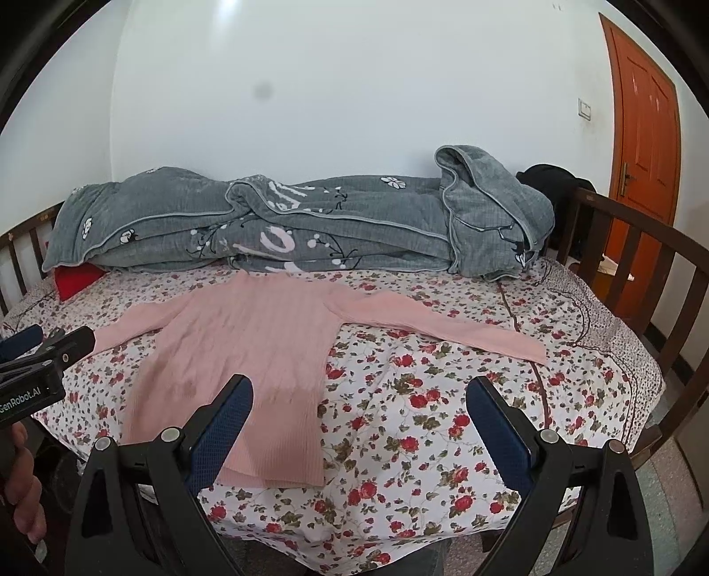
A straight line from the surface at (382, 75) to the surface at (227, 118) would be 59.2cm long.
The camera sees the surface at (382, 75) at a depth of 72.4cm.
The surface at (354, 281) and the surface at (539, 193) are 57.9cm apart.
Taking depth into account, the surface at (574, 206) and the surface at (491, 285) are 37.6cm apart.
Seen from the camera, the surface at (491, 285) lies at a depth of 66.0cm.
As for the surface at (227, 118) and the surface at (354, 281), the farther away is the surface at (227, 118).
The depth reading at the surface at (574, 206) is 58.2cm.
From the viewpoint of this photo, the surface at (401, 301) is 52.6cm away.
